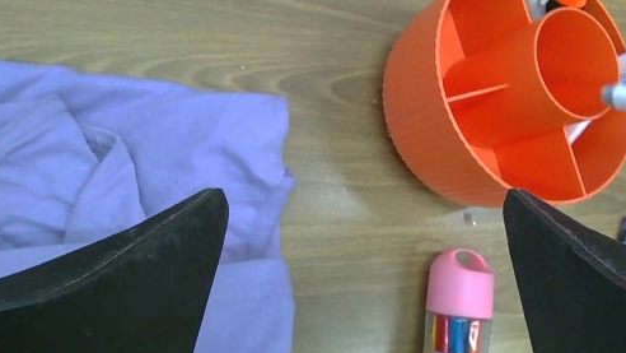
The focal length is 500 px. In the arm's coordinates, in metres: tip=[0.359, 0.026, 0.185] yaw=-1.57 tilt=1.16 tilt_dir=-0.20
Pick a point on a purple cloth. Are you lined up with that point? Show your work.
Purple cloth: at (83, 154)
Spot straight below the gripper: (263, 229)
Gap right in the picture ≈ -0.093 m
Gap up in the picture ≈ 0.034 m
Picture right, in the arm's axes = (cos(yaw), sin(yaw)) = (cos(-1.57), sin(-1.57)) = (0.001, -1.000)
Picture up, in the arm's axes = (-sin(yaw), cos(yaw)) = (1.000, 0.001)
Move = gap right * picture right + gap up * picture up = -0.093 * (0.001, -1.000) + 0.034 * (1.000, 0.001) = (0.034, 0.093) m
New position = tip + move = (0.359, 0.026) + (0.034, 0.093) = (0.393, 0.119) m
Distance to move = sqrt(0.034^2 + 0.093^2) = 0.099 m
Lined up (within 0.02 m)? 0.099 >= 0.02, so no
